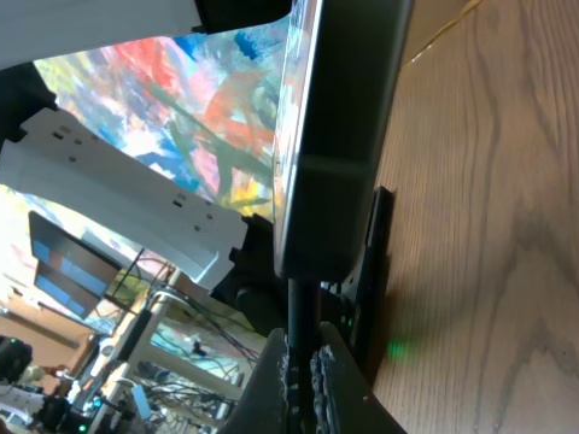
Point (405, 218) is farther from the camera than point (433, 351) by 0.146 meters.
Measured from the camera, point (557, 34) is 0.427 meters away.
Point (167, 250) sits 0.331 meters from the camera.
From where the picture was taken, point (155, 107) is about 1.093 meters away.
